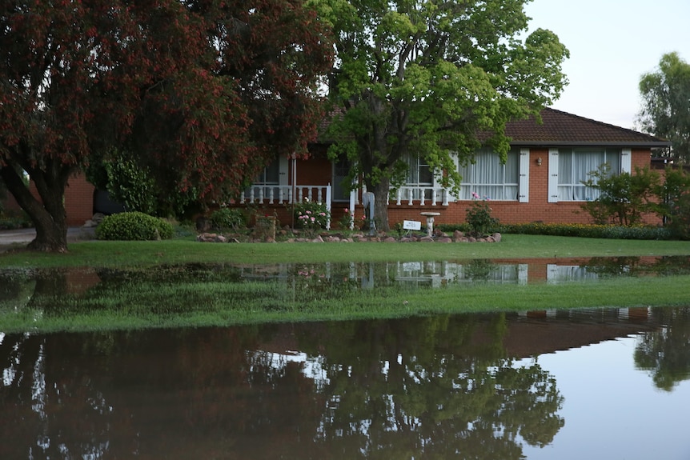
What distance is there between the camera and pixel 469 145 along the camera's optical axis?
2820 cm

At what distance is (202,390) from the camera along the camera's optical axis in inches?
236

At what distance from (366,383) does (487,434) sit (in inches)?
56.3

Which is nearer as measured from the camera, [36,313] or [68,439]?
[68,439]

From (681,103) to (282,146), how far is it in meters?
44.1

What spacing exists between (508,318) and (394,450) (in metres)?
4.86

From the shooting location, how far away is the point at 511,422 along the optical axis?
17.4ft

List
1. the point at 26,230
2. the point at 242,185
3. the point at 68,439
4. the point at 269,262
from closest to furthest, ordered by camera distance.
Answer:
the point at 68,439 → the point at 269,262 → the point at 242,185 → the point at 26,230

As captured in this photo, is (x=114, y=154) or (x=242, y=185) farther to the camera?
(x=242, y=185)

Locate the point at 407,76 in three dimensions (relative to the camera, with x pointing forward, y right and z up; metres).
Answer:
(23.14, 1.82, 4.45)

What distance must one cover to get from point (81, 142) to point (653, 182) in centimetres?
1987

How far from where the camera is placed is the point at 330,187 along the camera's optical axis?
93.4 feet

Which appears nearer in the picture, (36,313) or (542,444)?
(542,444)

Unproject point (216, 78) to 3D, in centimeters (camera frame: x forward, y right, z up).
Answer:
(1393, -224, 264)

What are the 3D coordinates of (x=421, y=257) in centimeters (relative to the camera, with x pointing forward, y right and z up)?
(1786, 171, -61)

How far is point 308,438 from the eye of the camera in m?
4.95

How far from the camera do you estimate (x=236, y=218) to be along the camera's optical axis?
2639 cm

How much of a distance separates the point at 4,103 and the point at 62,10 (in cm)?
178

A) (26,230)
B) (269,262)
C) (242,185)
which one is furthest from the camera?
(26,230)

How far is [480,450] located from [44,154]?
37.8 ft

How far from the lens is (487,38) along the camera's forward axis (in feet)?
80.7

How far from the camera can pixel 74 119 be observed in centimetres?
1336

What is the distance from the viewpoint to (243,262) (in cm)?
1661
